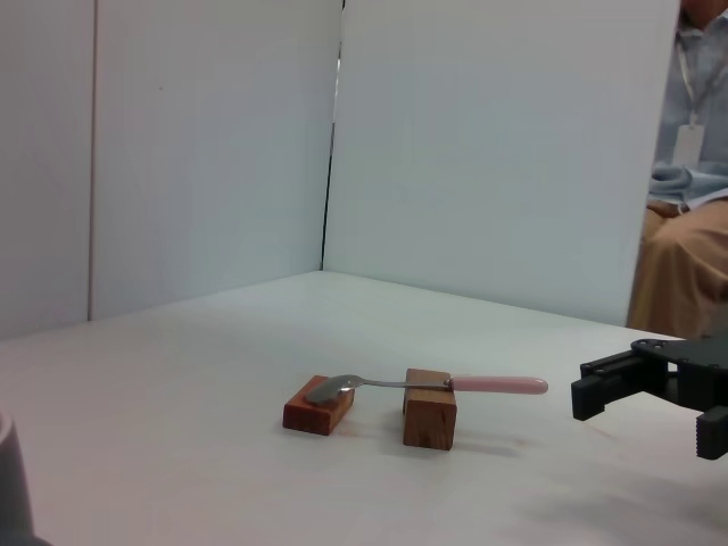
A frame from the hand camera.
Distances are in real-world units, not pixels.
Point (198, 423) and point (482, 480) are 181 mm apart.
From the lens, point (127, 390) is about 493 mm away.
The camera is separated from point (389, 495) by 374 mm.
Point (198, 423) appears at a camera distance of 447 mm.
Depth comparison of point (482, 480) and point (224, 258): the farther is point (224, 258).
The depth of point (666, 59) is 815 mm.
